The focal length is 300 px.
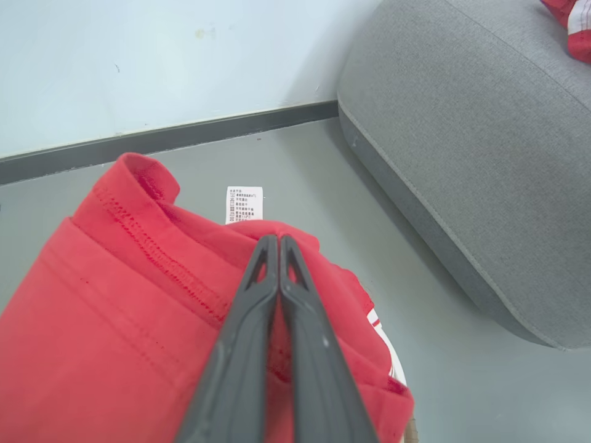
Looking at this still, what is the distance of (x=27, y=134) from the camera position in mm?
431

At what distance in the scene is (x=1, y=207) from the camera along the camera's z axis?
42.7cm

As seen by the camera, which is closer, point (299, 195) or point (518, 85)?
point (518, 85)

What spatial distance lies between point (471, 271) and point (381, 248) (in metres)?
0.159

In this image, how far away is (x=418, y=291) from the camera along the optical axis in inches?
20.90

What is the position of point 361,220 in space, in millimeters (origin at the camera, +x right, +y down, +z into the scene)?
(130, -1, 597)

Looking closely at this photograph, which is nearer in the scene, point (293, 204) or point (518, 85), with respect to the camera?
point (518, 85)

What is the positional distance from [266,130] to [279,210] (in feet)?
0.709

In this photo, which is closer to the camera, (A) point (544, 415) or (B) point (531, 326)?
(B) point (531, 326)

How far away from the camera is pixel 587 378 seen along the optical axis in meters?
0.509

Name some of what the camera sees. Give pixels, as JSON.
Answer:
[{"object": "red garment", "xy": [127, 307]}]

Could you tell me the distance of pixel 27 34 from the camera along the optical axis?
0.336m

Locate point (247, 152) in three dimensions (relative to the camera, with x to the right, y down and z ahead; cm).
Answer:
(-9.9, -14.3, 62.4)

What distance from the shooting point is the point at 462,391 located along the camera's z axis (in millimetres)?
454

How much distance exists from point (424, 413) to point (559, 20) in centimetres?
54.6

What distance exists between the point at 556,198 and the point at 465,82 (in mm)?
175

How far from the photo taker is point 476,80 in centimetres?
37.9

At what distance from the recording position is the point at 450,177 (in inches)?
17.05
